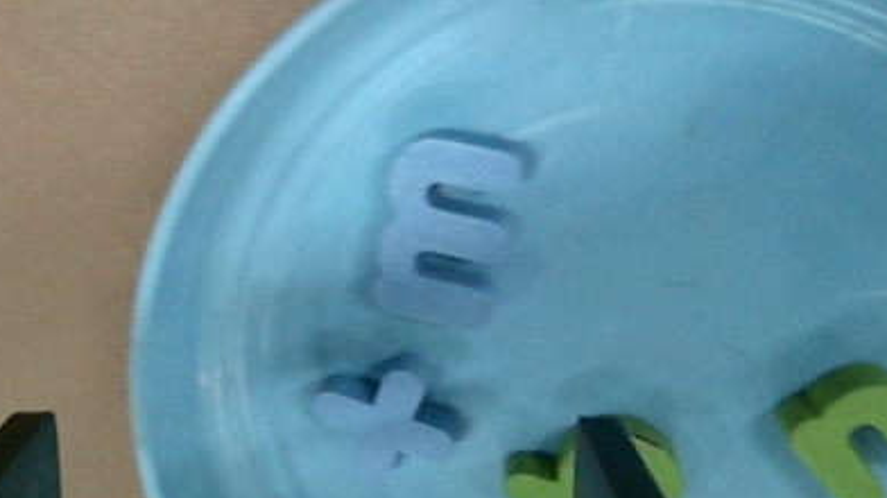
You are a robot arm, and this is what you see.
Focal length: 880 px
- Which way is the blue plate @ <788, 91> from the hand, and how far along each of the hand's axes?
a) right 8.5 centimetres, up 7.0 centimetres, back 0.1 centimetres
b) right 8.5 centimetres, down 7.0 centimetres, back 0.1 centimetres
c) left 8.5 centimetres, down 7.0 centimetres, back 0.1 centimetres
d) left 8.5 centimetres, up 7.0 centimetres, back 0.1 centimetres
- a)
